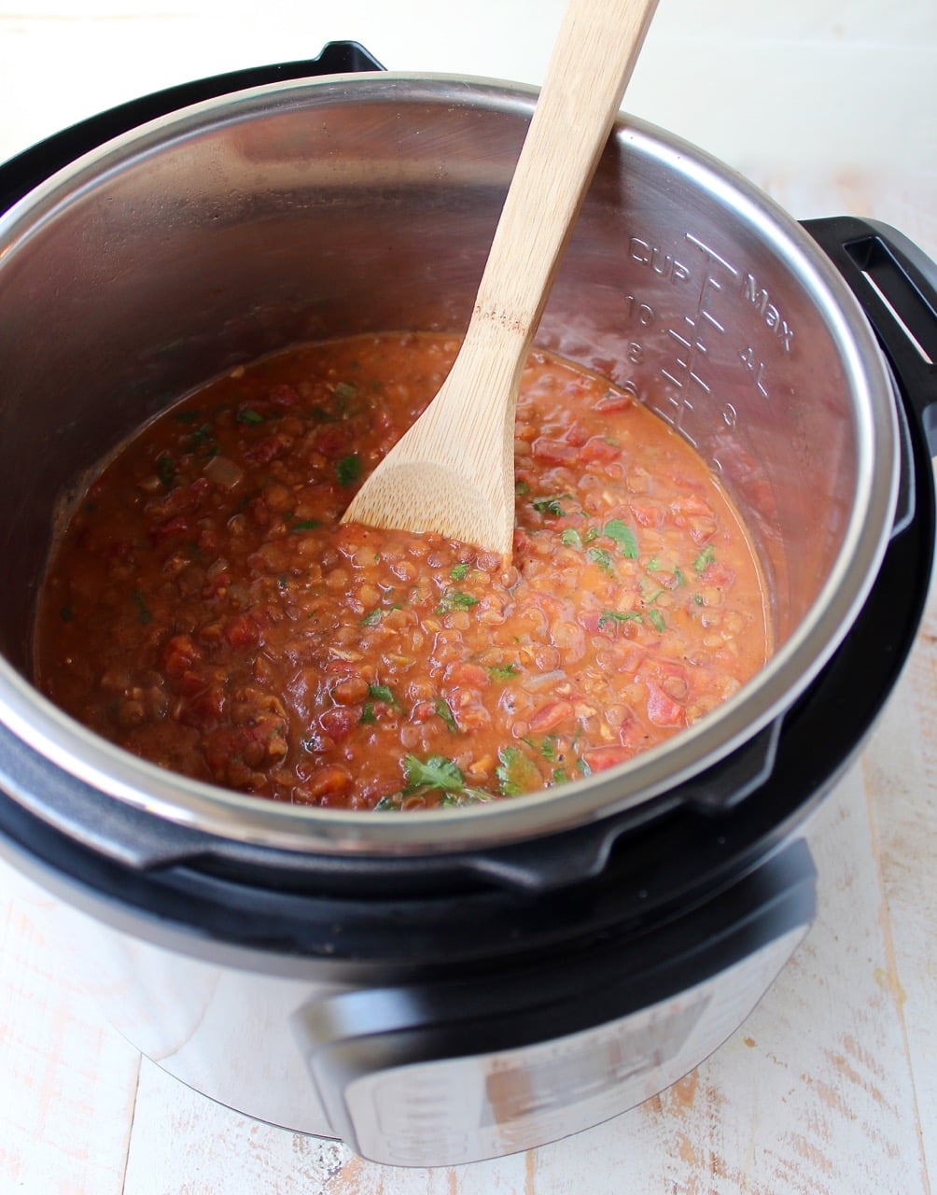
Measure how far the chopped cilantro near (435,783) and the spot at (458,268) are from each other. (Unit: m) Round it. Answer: The direct distance between the chopped cilantro near (435,783) and the spot at (458,268) works out to 0.20 m.
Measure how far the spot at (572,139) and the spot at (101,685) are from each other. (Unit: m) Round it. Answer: The direct distance between the spot at (572,139) and the spot at (101,685) works out to 0.22 m.
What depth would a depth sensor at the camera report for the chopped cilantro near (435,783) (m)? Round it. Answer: The estimated depth of the chopped cilantro near (435,783) from the camera is 0.51 m.
